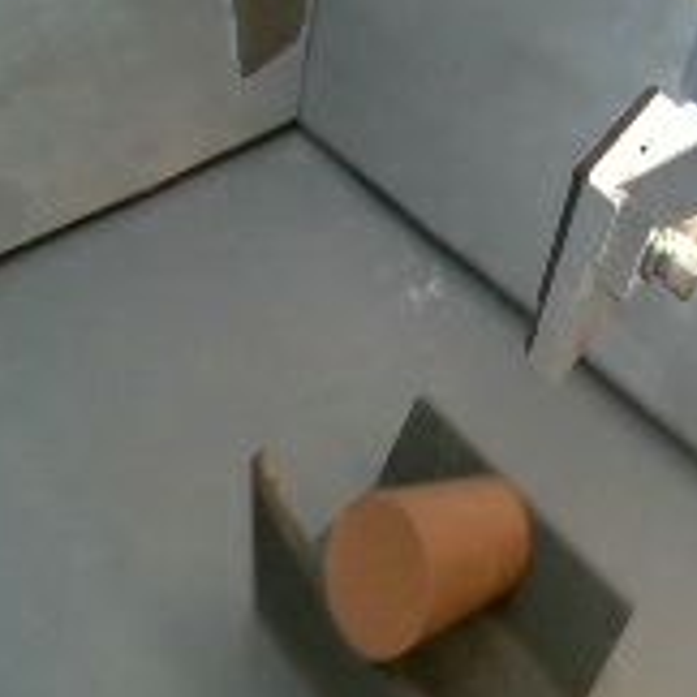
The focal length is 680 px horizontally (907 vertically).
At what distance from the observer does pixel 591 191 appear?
10.5 centimetres

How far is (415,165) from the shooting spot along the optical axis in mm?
489

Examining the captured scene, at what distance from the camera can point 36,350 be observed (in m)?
0.39

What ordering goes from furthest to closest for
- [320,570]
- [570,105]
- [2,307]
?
[570,105], [2,307], [320,570]

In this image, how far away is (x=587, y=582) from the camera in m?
0.29

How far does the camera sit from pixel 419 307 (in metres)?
0.44

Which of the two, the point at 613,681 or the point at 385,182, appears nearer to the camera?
the point at 613,681

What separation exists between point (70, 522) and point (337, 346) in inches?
6.53

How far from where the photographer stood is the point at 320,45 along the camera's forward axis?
55.4cm

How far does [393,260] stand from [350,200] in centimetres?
6.3

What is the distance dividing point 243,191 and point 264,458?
0.27 meters

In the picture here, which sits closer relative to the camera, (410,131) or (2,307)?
(2,307)

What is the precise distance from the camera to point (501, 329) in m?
0.43

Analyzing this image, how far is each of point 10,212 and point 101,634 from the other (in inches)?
9.27

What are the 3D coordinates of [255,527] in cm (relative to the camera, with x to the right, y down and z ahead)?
(-3.7, 5.4, 27.4)

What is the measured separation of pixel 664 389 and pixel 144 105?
14.70 inches

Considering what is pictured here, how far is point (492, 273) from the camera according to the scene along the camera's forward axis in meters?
0.45

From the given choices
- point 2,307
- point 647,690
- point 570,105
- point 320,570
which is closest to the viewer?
point 320,570

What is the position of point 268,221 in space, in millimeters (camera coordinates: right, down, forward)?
(-57, -69, 482)

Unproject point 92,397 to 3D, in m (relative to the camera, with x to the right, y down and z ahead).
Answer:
(-0.141, 0.020, 0.372)

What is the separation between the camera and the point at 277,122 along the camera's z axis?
54.3cm

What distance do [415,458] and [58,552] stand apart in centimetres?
17.1

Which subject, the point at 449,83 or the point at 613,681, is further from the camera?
the point at 449,83
